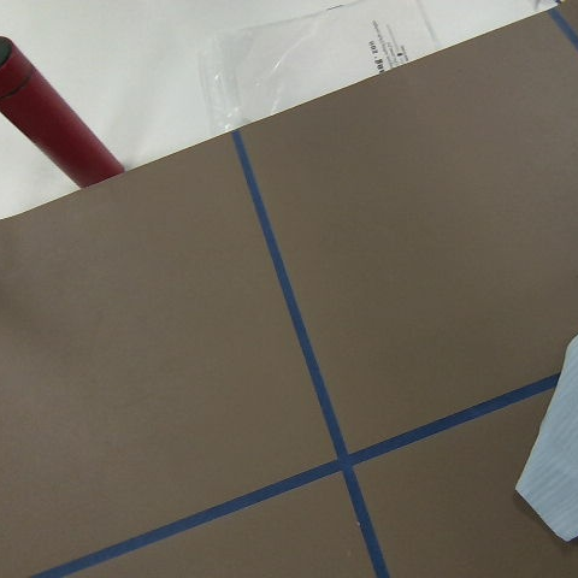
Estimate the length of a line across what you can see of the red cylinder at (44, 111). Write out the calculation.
Real span: about 5.5 cm
Edges: (21, 132), (61, 97)
Span in pixels = sqrt((61 - 21)^2 + (132 - 97)^2) = 53 px
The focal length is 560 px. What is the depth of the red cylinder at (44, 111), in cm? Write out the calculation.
Depth = focal length * real span / span in pixels = 560 * 5.5 / 53 = 58.1 cm
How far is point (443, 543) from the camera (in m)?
0.441
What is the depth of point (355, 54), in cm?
75.5
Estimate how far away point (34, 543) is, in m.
0.497
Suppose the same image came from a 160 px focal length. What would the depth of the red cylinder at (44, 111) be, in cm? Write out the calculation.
Depth = focal length * real span / span in pixels = 160 * 5.5 / 53 = 16.6 cm
